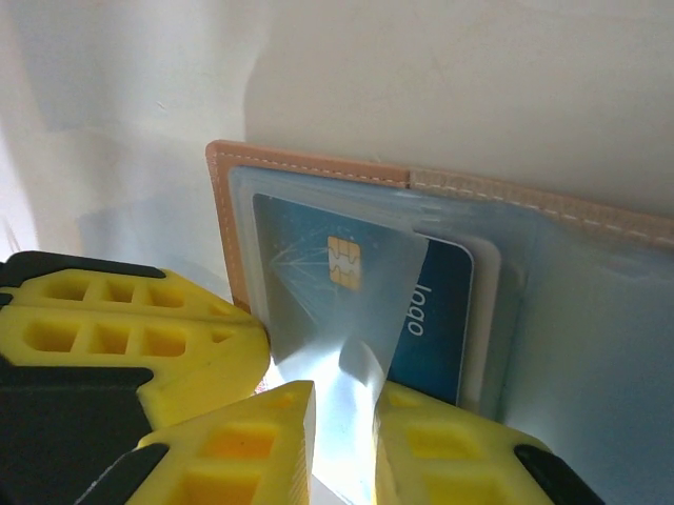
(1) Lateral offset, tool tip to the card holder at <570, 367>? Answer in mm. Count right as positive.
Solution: +40
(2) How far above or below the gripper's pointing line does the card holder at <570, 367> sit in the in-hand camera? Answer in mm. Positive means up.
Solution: +22
